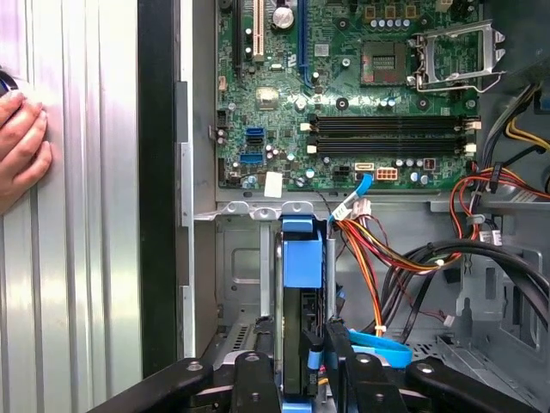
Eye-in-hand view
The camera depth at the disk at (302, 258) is 19.0 cm.
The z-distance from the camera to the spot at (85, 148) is 35.8 cm.
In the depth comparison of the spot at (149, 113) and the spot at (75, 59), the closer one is the spot at (149, 113).
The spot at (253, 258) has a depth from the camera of 34.9 cm.
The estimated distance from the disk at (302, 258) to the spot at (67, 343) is 31.8 cm.
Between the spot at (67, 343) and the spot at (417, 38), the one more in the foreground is the spot at (417, 38).
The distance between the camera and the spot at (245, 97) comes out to 32.9 cm.
